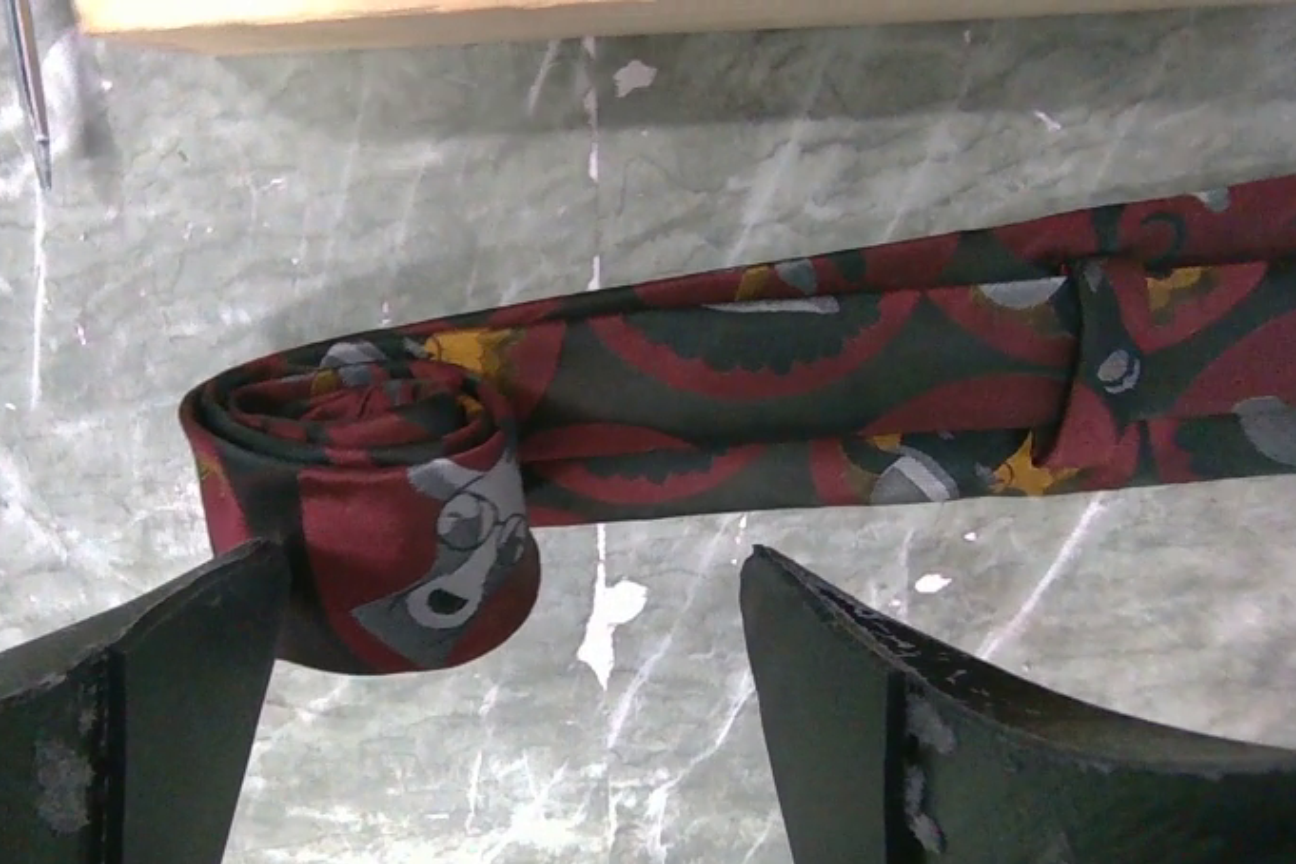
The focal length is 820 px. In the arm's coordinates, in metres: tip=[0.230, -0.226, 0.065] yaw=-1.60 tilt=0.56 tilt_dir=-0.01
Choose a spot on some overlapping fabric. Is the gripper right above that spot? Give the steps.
Overlapping fabric: pixel (1102, 347)
Going straight down, the gripper lands at: (510, 555)
Error right in the picture ~ 0.119 m
Error up in the picture ~ 0.033 m
Picture right, in the arm's axes = (cos(yaw), sin(yaw)) = (cos(-1.60), sin(-1.60)) = (-0.029, -1.000)
Picture up, in the arm's axes = (-sin(yaw), cos(yaw)) = (1.000, -0.029)
Move = error right * picture right + error up * picture up = 0.119 * (-0.029, -1.000) + 0.033 * (1.000, -0.029) = (0.030, -0.120) m
Goal = tip + move = (0.230, -0.226) + (0.030, -0.120) = (0.260, -0.346) m
Length of the move = sqrt(0.030**2 + (-0.120)**2) = 0.124 m
Lined up (within 0.02 m)? 0.124 >= 0.02, so no
